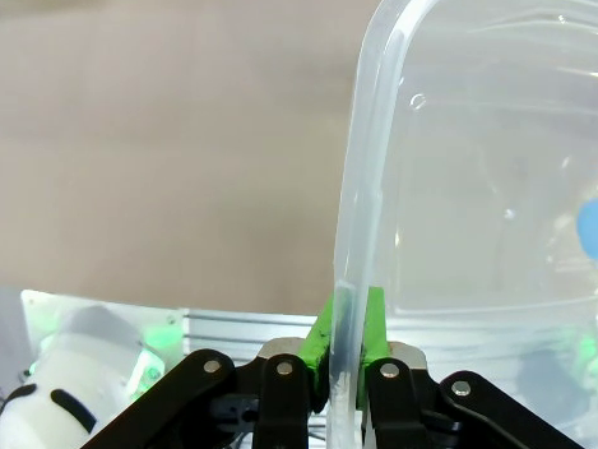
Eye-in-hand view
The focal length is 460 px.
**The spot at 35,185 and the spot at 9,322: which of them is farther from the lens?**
The more distant is the spot at 9,322.

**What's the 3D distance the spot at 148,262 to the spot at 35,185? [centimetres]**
I get 13.7 centimeters.

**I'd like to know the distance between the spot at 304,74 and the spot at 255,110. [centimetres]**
About 5.1 centimeters apart.

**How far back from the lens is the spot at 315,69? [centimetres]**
Its depth is about 37.8 centimeters.

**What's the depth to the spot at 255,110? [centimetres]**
The camera is 38.6 centimeters from the spot at 255,110.

